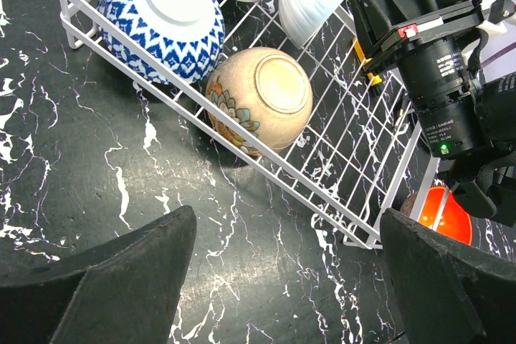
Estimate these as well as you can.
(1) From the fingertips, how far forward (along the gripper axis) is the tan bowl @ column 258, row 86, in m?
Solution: That'd be 0.161 m.
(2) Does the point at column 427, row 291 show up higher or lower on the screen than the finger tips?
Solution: In the shot, the point at column 427, row 291 appears lower than the finger tips.
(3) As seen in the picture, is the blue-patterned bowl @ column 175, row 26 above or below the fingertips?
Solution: The blue-patterned bowl @ column 175, row 26 appears above the fingertips in the picture.
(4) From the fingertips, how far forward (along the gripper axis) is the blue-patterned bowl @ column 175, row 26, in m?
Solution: That'd be 0.181 m.
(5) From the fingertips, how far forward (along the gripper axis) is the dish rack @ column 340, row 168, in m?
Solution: That'd be 0.216 m.
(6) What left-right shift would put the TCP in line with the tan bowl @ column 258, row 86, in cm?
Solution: Probably 2.8 cm left.
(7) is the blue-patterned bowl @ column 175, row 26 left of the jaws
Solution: Yep.
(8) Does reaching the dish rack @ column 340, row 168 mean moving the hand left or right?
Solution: Right for the dish rack @ column 340, row 168.
